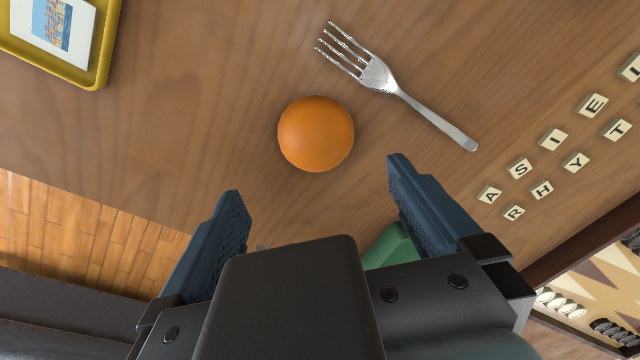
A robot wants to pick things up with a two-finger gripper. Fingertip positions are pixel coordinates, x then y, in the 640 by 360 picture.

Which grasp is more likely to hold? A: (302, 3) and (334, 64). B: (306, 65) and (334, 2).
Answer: B

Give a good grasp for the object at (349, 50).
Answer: [[317, 65], [347, 18]]

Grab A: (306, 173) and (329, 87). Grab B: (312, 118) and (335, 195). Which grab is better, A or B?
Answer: A

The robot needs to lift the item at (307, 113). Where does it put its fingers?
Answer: [[269, 139], [363, 127]]

